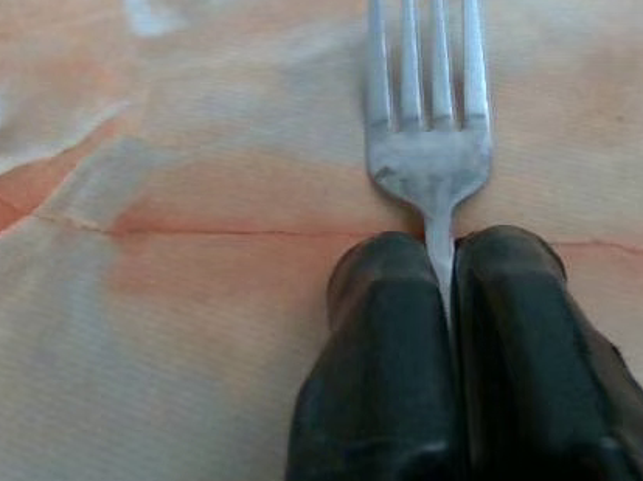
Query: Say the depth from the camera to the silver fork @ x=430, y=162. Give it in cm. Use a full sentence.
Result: The photo places the silver fork @ x=430, y=162 at a depth of 12.2 cm.
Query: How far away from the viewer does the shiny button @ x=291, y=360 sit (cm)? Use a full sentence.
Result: I'd need a view that shows the shiny button, and this one doesn't.
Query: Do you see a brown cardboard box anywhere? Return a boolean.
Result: false
